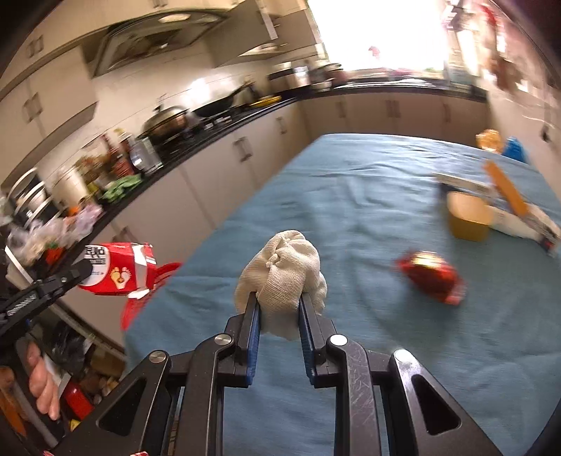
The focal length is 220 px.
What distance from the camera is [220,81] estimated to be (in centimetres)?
139.8

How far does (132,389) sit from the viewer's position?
1.92 inches

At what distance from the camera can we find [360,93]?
3.752ft

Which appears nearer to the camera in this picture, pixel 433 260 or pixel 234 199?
pixel 433 260

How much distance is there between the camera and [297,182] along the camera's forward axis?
0.401 meters

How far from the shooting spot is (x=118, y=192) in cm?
71.5

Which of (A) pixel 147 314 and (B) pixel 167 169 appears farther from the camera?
(B) pixel 167 169

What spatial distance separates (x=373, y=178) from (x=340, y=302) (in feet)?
0.818

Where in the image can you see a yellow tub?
(468, 218)

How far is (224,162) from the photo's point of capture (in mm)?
1050

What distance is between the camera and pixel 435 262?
0.158m

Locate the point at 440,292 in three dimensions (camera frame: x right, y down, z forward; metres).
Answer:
(0.151, 0.046, 0.152)

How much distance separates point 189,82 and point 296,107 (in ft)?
2.807

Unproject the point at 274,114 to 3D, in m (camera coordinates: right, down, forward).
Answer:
(-0.012, -0.851, 1.253)

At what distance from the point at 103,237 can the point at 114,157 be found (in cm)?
39.8

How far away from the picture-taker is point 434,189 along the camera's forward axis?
274 mm

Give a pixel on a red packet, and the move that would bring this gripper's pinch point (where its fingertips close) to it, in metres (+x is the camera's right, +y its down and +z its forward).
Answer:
(433,277), offset (0.140, -0.005, 0.024)

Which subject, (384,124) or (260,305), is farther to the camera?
(384,124)
